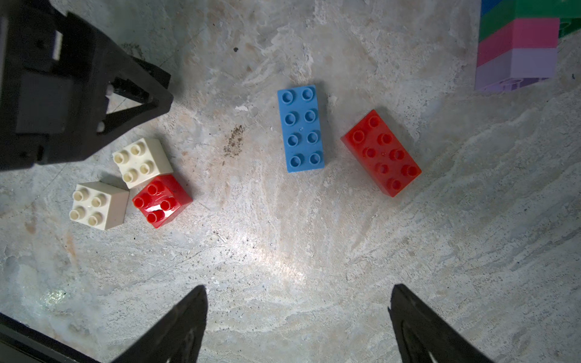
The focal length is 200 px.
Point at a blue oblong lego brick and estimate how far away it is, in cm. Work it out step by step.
Position in the image: (297, 100)
Endpoints: (282, 131), (320, 126)
Apparent size = sqrt((320 - 282)^2 + (131 - 126)^2) = 38 px
True size: about 3.1 cm
Depth = focal length * true size / apparent size = 200 * 3.1 / 38 = 16.3 cm
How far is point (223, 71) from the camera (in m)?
0.18
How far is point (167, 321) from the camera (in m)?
0.07
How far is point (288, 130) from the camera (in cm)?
16.7
